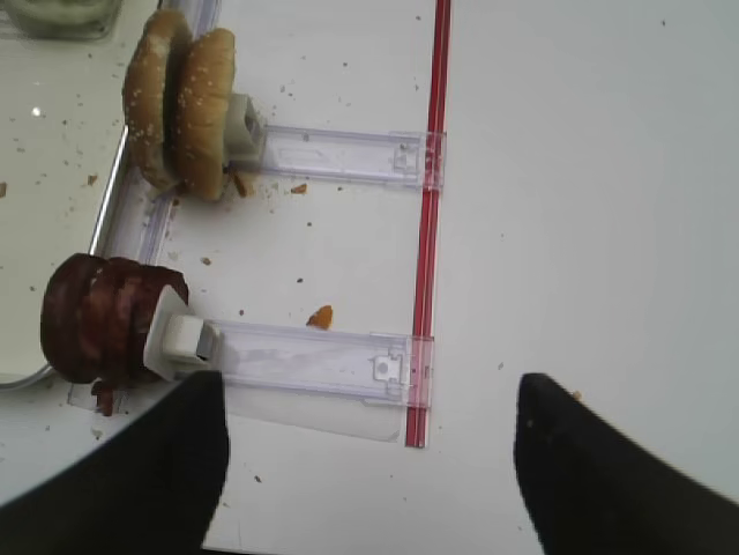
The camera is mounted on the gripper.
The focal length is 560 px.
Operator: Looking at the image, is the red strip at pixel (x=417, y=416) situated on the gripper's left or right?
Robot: right
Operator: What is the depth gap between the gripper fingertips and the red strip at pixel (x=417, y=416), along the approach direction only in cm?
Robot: 15.1 cm
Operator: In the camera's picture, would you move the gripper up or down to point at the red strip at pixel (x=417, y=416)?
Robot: down
